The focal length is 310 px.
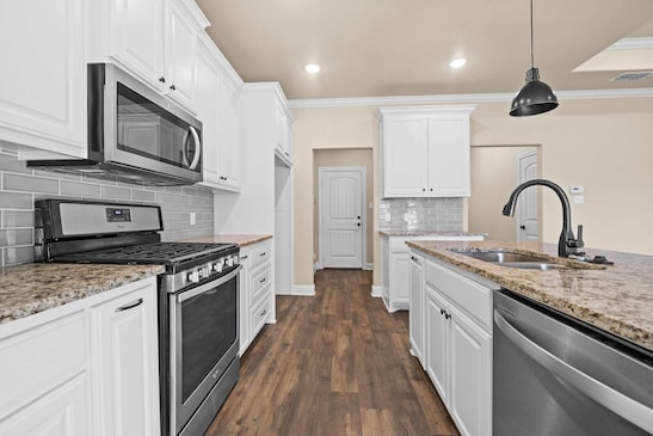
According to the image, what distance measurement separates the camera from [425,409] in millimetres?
1701

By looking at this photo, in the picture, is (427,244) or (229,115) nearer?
(427,244)

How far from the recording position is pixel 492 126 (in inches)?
170

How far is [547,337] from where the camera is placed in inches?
29.8

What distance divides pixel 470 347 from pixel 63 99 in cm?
182

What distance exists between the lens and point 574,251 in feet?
4.40

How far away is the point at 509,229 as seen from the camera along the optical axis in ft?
19.6

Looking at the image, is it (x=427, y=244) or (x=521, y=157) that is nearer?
(x=427, y=244)

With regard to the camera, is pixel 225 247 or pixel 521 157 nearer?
pixel 225 247

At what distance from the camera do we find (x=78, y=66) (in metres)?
1.23

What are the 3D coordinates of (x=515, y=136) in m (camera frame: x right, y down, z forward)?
(2.56, -1.09, 4.29)

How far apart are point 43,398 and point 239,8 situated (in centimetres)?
268

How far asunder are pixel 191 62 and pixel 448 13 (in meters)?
2.03

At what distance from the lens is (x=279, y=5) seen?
2.44m

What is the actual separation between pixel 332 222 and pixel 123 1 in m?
5.42

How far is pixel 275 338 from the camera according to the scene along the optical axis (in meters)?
2.74

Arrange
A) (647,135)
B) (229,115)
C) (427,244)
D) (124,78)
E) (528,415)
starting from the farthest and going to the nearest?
(647,135) → (229,115) → (427,244) → (124,78) → (528,415)

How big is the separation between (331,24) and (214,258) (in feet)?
7.21

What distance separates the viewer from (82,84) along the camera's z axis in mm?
1249

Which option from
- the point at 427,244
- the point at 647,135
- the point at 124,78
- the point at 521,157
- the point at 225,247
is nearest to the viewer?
the point at 124,78

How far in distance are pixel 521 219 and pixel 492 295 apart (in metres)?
5.38

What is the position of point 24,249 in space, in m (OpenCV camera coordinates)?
(-1.25, 0.13, 1.30)

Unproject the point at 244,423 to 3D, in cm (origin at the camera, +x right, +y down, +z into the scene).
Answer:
(-43, 107, 160)
